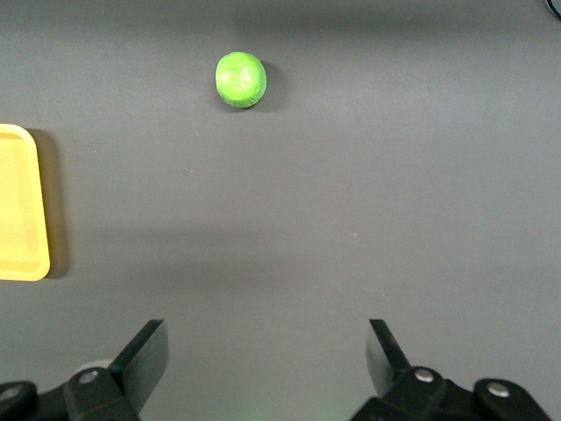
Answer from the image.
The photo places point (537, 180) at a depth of 541 mm.
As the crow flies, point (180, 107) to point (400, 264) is 447 mm.
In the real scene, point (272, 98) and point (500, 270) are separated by 480 mm, point to point.
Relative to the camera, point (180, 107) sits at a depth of 539 mm.
